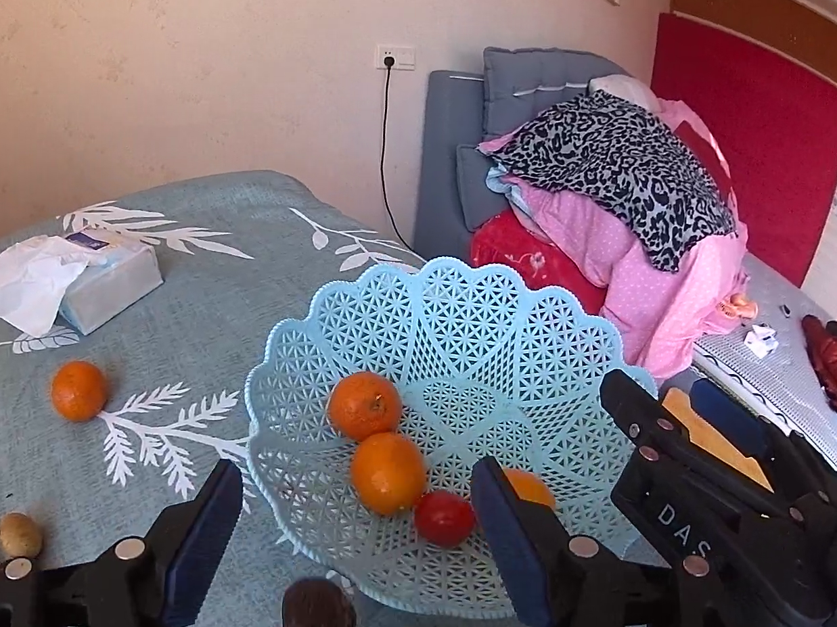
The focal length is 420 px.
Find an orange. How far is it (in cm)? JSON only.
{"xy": [388, 476], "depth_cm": 18.8}
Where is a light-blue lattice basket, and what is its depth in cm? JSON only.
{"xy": [497, 366], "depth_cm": 26.6}
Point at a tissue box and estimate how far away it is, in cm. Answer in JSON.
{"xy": [125, 274], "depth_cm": 30.5}
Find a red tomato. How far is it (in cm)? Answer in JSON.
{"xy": [445, 519], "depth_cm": 17.7}
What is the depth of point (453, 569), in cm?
16.9
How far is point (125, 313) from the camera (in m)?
0.311
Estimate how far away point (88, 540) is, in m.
0.174
